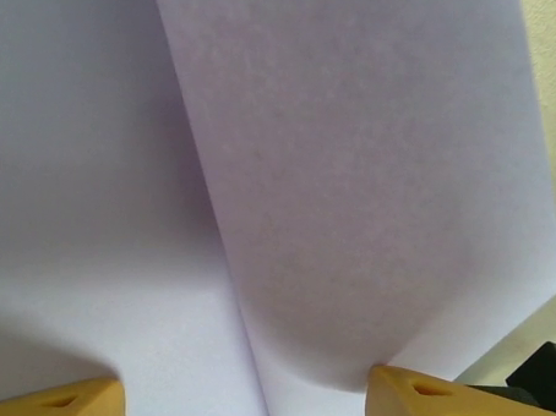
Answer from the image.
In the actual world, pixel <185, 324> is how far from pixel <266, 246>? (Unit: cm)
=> 2.4
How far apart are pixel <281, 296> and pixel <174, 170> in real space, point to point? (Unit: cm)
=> 3.4
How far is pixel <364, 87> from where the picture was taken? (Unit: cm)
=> 8.0
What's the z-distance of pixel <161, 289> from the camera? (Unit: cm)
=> 8.5
